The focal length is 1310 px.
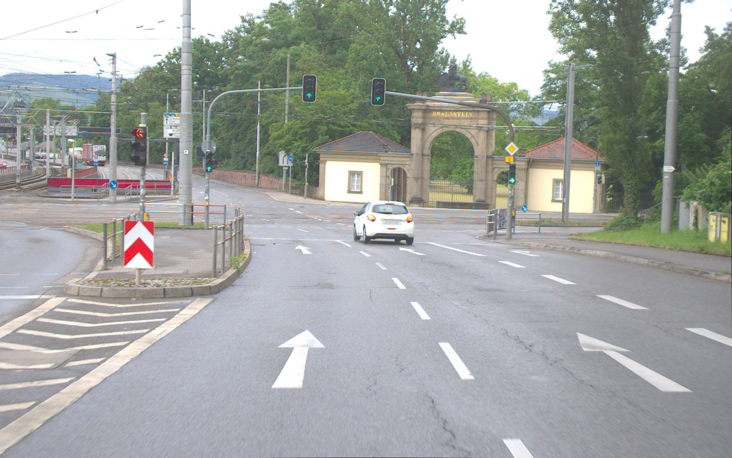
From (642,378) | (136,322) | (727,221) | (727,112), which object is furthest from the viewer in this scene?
(727,112)

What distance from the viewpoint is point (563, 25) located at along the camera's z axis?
5916cm

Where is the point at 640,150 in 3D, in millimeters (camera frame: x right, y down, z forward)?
(11941, -3166, 56289)

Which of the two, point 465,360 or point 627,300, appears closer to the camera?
point 465,360

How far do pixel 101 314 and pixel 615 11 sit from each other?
42.2 metres

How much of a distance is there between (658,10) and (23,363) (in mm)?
45346

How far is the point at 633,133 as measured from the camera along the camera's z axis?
5592cm

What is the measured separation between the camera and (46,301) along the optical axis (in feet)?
65.7

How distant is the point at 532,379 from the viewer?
11.9 m

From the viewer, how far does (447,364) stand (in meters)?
12.7

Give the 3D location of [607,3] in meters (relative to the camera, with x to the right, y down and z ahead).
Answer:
(10.51, -9.45, 56.25)

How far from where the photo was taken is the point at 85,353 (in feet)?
44.3

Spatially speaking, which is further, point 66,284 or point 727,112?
point 727,112

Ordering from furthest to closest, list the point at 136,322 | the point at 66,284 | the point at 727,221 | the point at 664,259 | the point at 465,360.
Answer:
1. the point at 727,221
2. the point at 664,259
3. the point at 66,284
4. the point at 136,322
5. the point at 465,360

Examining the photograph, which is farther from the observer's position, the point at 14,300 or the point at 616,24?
the point at 616,24

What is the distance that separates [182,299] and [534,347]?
25.2ft

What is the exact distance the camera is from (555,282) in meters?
26.1

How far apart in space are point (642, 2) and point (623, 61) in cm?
312

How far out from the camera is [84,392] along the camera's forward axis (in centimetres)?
1076

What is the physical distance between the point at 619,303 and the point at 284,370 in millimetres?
9611

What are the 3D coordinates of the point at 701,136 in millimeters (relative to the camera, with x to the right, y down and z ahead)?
(14611, -3755, 56522)

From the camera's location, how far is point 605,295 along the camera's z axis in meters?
22.5

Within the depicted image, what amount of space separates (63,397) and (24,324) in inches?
246
